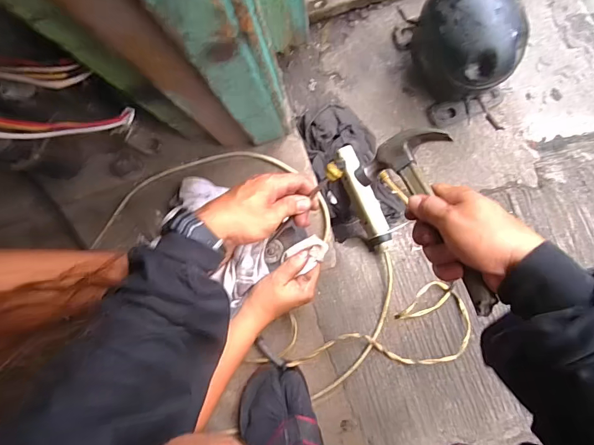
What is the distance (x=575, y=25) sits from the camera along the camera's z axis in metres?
0.819

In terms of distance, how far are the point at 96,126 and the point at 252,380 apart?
0.389 meters

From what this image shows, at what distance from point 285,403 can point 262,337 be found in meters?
0.098

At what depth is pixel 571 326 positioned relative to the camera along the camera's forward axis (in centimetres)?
24.9

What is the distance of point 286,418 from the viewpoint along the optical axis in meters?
0.528

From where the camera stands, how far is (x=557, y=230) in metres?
0.653

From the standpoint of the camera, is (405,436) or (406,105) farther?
(406,105)

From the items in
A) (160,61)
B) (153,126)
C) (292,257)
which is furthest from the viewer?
(153,126)

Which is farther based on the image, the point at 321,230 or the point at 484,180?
the point at 484,180

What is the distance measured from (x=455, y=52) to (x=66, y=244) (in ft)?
2.165

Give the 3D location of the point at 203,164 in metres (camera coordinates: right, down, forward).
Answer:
(-0.143, -0.091, 0.592)

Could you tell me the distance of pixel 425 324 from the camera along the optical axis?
0.604 metres

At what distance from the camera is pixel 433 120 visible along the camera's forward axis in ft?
2.193

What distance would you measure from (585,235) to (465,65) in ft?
1.378

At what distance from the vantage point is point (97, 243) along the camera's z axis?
0.594 metres

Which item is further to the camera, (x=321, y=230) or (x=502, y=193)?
(x=502, y=193)

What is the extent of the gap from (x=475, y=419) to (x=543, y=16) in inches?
34.33

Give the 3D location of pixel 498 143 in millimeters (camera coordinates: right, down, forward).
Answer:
(374, -145, 665)

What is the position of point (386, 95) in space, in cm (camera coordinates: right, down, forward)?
(17.0, -23.8, 68.7)

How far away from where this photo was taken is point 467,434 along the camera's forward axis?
0.605m

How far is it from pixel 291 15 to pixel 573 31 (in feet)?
2.355

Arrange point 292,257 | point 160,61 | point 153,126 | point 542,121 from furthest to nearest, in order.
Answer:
1. point 542,121
2. point 153,126
3. point 292,257
4. point 160,61

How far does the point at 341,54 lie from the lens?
680 mm
